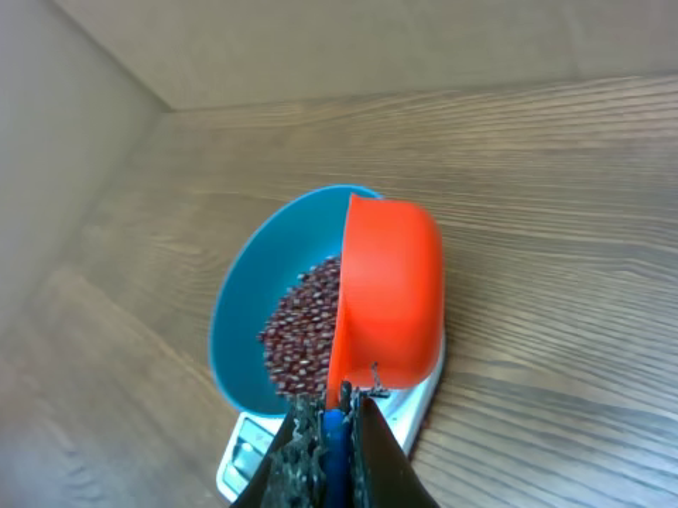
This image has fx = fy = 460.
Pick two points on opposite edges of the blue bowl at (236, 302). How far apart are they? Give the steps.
True size ≈ 16.5 cm
Opposite edges: (229, 401), (325, 186)
Apparent size = √((325 - 229)² + (401 - 186)²) = 235 px
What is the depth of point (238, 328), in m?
0.355
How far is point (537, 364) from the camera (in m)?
0.299
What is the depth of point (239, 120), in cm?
74.9
